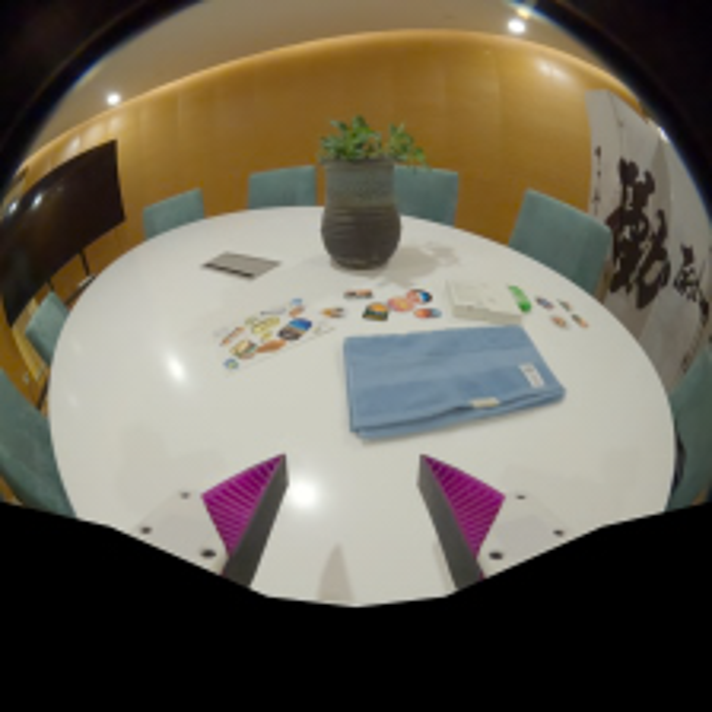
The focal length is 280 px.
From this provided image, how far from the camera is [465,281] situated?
1.897 ft

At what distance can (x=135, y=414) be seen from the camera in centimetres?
34.9

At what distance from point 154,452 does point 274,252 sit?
0.694m

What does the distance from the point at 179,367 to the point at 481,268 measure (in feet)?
2.535

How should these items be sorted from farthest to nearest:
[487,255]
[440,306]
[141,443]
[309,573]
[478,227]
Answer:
[478,227], [487,255], [440,306], [141,443], [309,573]

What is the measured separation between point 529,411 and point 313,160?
3394 mm

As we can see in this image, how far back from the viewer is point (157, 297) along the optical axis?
65.9 centimetres

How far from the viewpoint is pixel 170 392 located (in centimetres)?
38.9

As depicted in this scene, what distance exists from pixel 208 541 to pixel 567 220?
1.419 metres

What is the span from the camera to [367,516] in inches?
10.24

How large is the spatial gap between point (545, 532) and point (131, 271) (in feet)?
4.702

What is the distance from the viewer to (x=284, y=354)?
453 mm

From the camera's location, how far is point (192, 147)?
2.090 meters

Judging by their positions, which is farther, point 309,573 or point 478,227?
point 478,227

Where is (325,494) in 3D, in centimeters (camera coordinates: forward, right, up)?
(28.0, -3.4, -15.4)

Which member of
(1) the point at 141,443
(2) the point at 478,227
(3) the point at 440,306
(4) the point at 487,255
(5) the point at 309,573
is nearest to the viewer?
(5) the point at 309,573

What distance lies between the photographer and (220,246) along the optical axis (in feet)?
3.067

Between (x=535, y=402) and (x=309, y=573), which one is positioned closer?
(x=309, y=573)

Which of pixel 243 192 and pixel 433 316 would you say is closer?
pixel 433 316

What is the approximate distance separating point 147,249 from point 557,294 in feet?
6.182

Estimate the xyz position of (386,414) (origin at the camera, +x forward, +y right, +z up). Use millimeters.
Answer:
(335, 37, -73)

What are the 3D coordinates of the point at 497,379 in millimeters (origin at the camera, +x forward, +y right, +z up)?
(371, 207, -36)

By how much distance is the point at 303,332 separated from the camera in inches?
19.54
